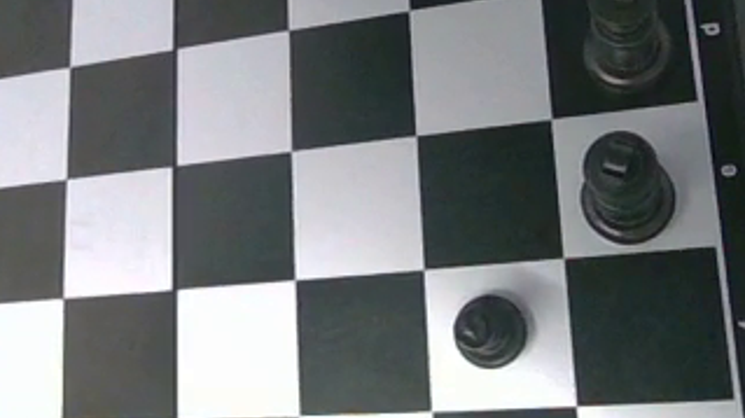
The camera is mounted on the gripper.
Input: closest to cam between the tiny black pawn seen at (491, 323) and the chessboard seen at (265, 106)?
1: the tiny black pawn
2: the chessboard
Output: 1
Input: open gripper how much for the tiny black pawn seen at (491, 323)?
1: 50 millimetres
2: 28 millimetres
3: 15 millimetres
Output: 3
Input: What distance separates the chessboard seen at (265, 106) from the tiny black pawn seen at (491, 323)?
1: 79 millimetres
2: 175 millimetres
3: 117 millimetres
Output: 1
